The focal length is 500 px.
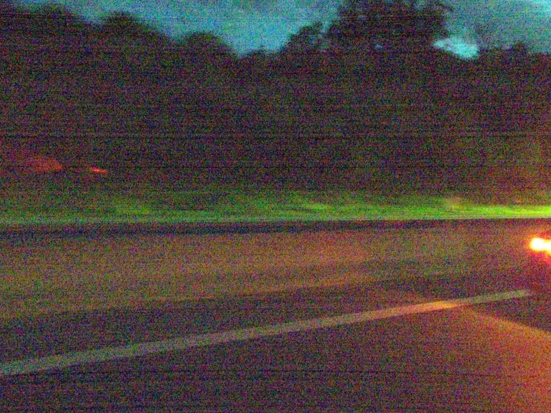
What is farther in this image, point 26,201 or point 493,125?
point 493,125

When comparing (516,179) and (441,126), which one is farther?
(516,179)

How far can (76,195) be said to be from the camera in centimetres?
2615

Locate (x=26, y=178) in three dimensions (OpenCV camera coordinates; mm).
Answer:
(-13324, -1438, 26181)

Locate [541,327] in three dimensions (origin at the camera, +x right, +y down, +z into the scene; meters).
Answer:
(2.08, 0.91, 4.06)

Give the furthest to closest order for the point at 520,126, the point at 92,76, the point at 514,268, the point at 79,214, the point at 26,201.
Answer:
1. the point at 520,126
2. the point at 92,76
3. the point at 26,201
4. the point at 79,214
5. the point at 514,268

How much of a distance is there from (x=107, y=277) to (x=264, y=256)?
2.30 metres

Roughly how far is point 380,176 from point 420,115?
17455 millimetres

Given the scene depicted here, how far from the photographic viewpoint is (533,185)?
52570 millimetres

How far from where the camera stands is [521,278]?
4.16m

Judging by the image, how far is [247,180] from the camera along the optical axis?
33.7m

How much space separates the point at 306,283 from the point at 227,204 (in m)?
23.0

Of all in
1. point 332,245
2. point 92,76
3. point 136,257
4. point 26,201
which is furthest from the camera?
point 92,76

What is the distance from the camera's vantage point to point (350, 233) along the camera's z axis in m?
8.30

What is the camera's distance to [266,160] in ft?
122

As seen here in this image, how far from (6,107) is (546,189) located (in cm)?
5300

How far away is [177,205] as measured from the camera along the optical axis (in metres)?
28.4

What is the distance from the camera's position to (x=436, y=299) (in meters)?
4.62

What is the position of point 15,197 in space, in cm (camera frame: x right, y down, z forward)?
(-1305, -44, 2452)

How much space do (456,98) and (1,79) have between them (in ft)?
199

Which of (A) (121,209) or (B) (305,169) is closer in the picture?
(A) (121,209)

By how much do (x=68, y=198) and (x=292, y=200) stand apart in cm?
1428

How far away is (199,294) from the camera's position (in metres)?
6.63
